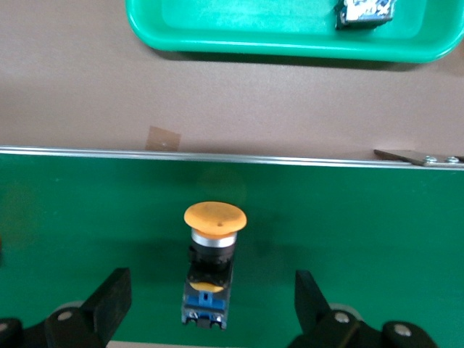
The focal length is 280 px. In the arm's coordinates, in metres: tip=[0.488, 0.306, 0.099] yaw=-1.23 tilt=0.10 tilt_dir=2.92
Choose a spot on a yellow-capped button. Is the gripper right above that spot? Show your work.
Yellow-capped button: pixel (212, 261)
Where the gripper would land: (215, 277)
Gap right in the picture ≈ -0.002 m
Gap up in the picture ≈ 0.008 m
Picture right, in the arm's axes = (cos(yaw), sin(yaw)) = (cos(-1.23), sin(-1.23)) = (0.334, -0.942)
Picture up, in the arm's axes = (-sin(yaw), cos(yaw)) = (0.942, 0.334)
Move = gap right · picture right + gap up · picture up = -0.002 · (0.334, -0.942) + 0.008 · (0.942, 0.334) = (0.007, 0.005) m
Goal = tip + move = (0.488, 0.306) + (0.007, 0.005) = (0.495, 0.311) m
Length of the move = √(0.007² + 0.005²) = 0.009 m
Lined up (within 0.02 m)? 0.009 < 0.02, so yes
